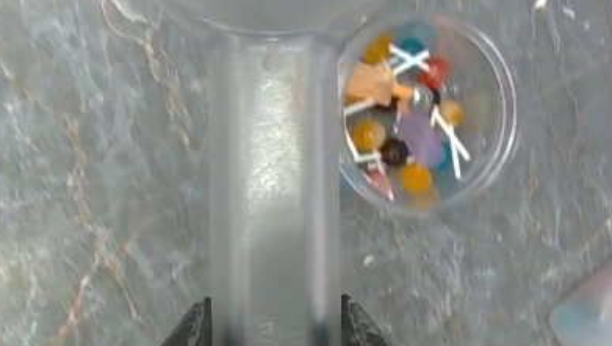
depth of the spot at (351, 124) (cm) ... 32
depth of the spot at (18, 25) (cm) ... 29
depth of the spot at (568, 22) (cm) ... 36
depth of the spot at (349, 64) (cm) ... 33
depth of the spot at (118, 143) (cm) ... 30
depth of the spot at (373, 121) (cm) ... 32
